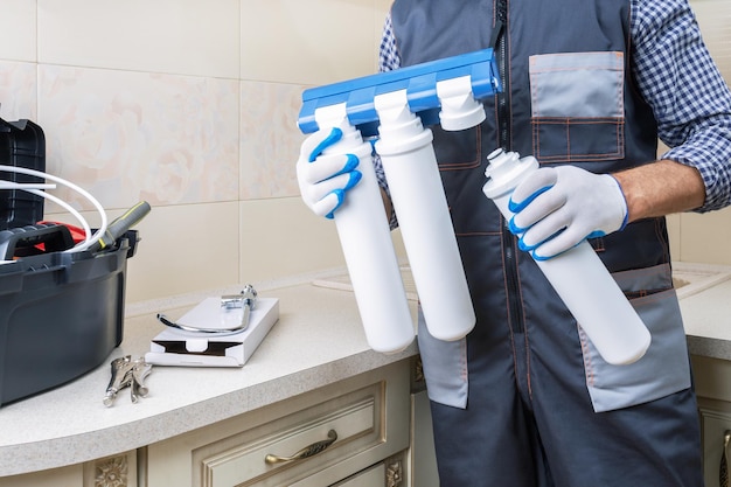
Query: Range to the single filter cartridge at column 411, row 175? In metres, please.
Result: ~1.266 metres
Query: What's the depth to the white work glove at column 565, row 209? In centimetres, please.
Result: ~123.1 centimetres
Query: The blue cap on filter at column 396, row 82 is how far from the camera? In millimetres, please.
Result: ~1291 millimetres
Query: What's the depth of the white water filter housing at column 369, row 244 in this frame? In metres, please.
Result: ~1.298 metres
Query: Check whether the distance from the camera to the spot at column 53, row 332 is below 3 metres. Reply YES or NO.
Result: YES
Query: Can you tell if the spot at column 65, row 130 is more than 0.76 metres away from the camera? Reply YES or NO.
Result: YES
